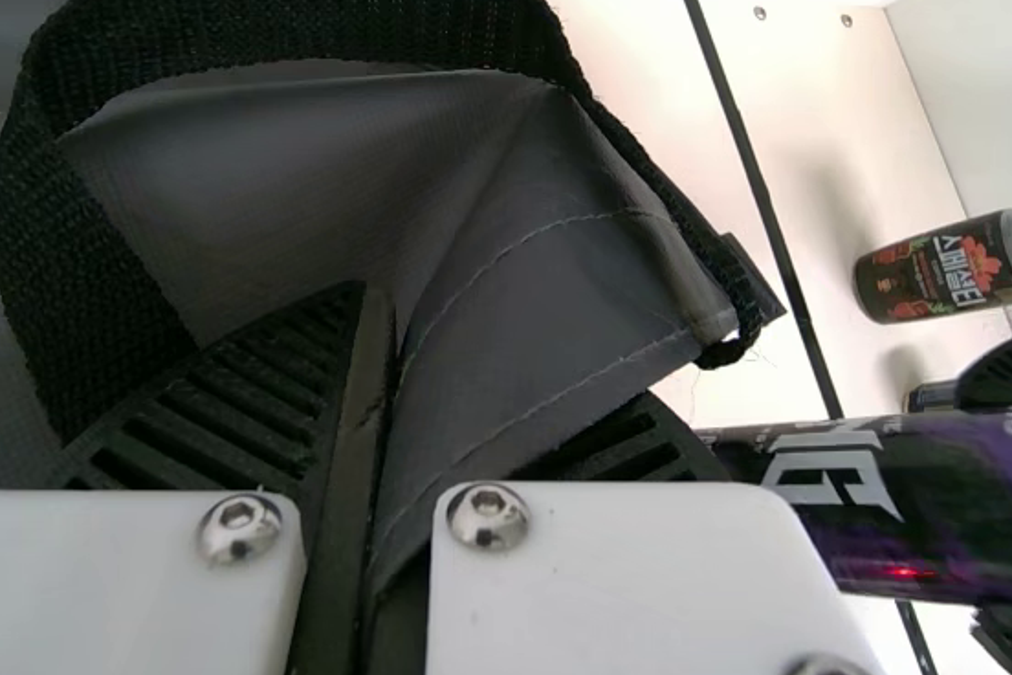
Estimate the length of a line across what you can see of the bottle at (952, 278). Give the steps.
Real size ≈ 6.4 cm
Edges: (943, 228), (958, 312)
Apparent size = √((958 - 943)² + (312 - 228)²) = 85 px
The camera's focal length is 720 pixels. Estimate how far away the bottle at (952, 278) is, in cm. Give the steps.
Depth = focal length · real size / apparent size = 720 · 6.4 / 85 = 54.2 cm
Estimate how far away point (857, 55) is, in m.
0.694
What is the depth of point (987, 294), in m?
0.506
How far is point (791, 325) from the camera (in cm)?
53.3
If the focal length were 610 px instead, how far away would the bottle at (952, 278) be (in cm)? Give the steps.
Depth = focal length · real size / apparent size = 610 · 6.4 / 85 = 45.9 cm
